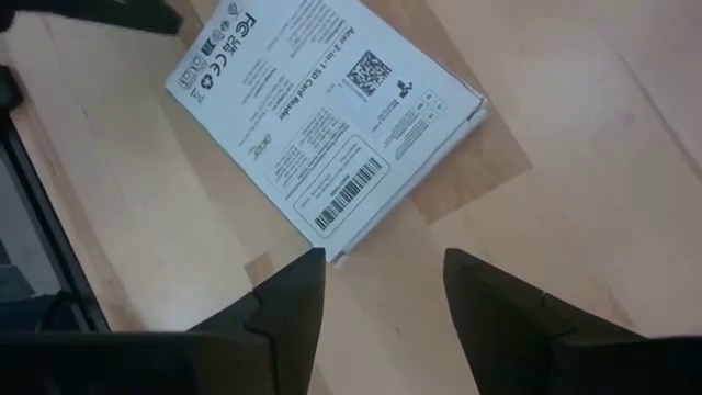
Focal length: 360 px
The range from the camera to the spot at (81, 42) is 19.9cm.
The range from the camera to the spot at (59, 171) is 20.9cm.
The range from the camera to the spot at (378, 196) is 15.0cm.
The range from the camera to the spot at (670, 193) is 12.3cm.
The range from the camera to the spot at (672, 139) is 12.3cm.
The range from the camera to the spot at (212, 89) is 17.4cm.
